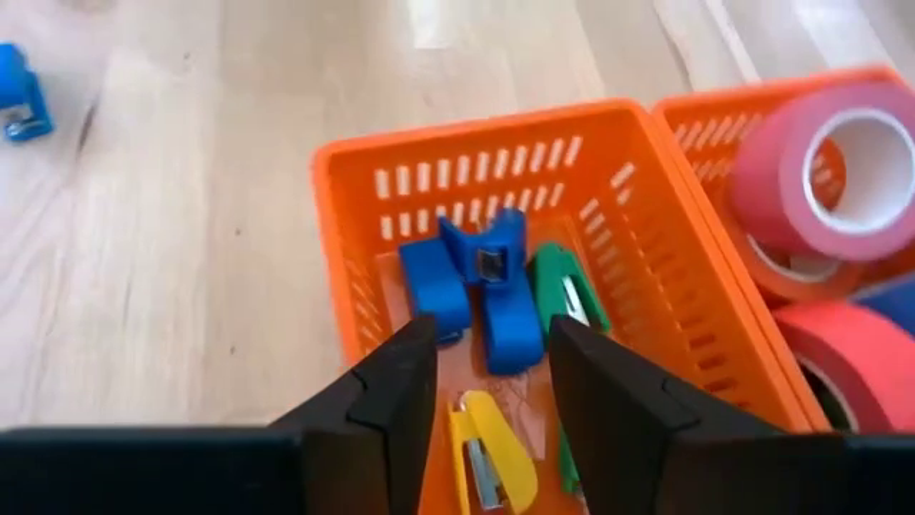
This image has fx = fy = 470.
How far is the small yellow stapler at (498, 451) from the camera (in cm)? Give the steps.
Physical size ~ 2.3 cm
Edges: (454, 456), (525, 448)
Size in pixels = sqrt((525 - 454)**2 + (456 - 448)**2) = 71 px
Distance from the camera = focal length * physical size / size in pixels = 470 * 2.3 / 71 = 15.2 cm
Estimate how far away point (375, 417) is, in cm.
6.1
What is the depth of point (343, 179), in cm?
14.4
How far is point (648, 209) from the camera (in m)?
0.160
